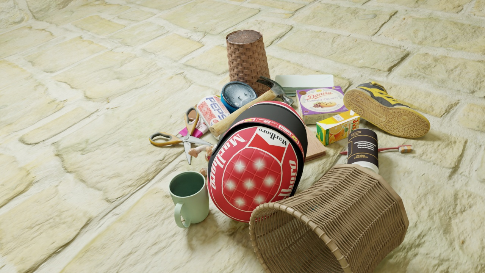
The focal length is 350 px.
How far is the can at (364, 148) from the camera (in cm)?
86.0
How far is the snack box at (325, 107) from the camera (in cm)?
108.5
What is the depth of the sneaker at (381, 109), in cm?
99.9
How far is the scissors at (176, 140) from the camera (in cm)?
104.4
